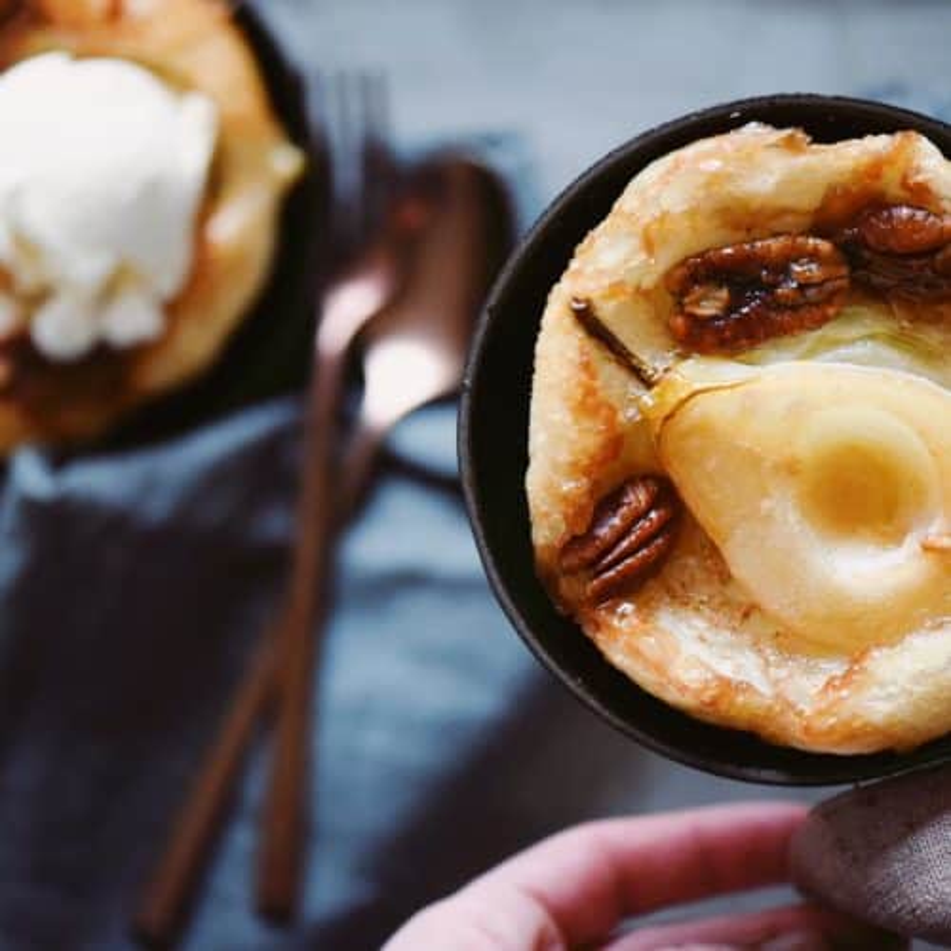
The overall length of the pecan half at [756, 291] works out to 3.0 cm.
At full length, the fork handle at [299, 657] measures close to 13.0 cm.
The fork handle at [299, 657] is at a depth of 53.9 cm.
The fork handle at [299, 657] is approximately 0.9 cm in width.
